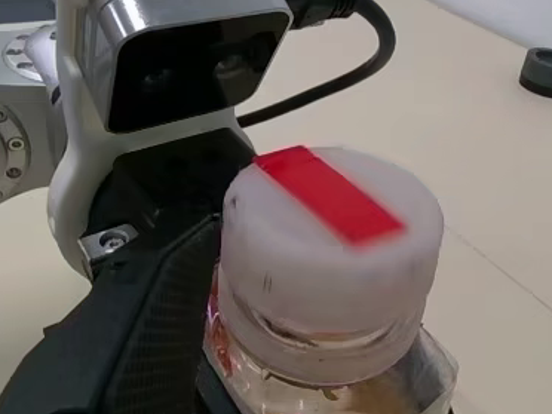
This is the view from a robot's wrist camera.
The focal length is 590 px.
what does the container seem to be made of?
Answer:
clear plastic
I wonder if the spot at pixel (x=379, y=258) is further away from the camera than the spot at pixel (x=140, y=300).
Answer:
Yes.
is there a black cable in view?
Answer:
yes, there is
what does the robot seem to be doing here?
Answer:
gripping a lidded container
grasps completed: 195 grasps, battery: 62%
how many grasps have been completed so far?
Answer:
195 grasps have been completed so far.
